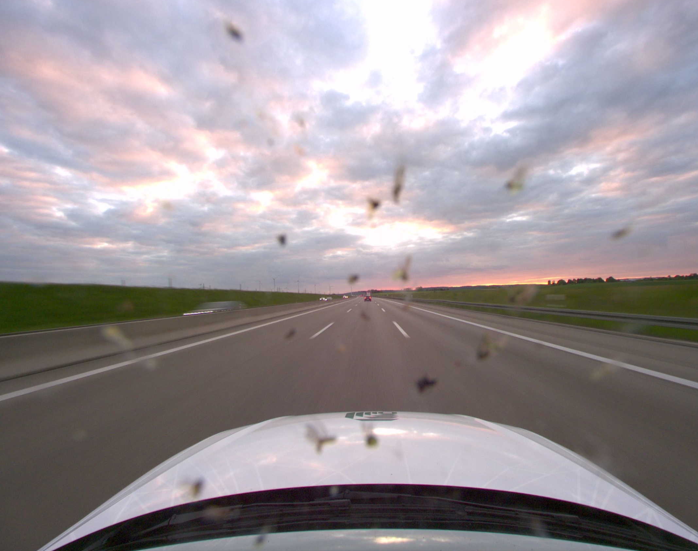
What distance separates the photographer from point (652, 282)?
1361cm

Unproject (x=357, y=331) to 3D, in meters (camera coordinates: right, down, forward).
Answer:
(0.41, 2.41, 13.70)

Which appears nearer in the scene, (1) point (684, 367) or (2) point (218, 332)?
(1) point (684, 367)

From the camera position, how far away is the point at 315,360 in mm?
7552

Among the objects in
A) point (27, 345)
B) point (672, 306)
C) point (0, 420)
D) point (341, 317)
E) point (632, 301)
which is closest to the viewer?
point (0, 420)

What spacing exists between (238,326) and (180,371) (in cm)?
1015

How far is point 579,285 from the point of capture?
17.4 m

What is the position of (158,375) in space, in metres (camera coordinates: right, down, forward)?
(-3.84, 2.01, 6.58)

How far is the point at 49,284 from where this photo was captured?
35.4m

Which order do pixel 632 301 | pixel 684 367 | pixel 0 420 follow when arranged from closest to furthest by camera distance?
pixel 0 420 < pixel 684 367 < pixel 632 301

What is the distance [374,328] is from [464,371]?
8654mm

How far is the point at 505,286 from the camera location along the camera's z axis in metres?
30.1

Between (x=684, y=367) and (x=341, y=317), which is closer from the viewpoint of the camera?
(x=684, y=367)

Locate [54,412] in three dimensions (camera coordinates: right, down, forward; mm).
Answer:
(-4031, 1871, 4521)

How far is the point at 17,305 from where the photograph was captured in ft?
95.1

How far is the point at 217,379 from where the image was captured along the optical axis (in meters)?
6.09

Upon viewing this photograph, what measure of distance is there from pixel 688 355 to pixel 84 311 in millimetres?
44190

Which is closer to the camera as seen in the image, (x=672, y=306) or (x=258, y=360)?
(x=258, y=360)

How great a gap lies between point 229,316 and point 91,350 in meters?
7.80

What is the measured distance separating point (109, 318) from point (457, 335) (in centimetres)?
3815

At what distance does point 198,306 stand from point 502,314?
49.4 m

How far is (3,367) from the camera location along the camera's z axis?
6.38m

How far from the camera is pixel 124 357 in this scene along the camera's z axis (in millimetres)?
8673
